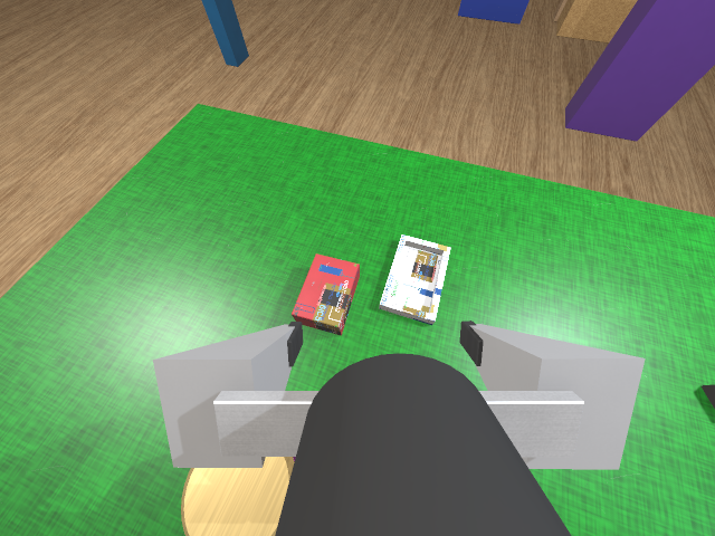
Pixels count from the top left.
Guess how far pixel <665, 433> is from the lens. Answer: 11 in
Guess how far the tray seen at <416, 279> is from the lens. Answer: 14 in
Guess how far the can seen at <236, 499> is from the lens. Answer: 7 in
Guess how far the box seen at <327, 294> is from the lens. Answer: 12 in
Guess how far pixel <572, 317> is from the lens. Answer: 13 in
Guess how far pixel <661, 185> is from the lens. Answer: 52 in
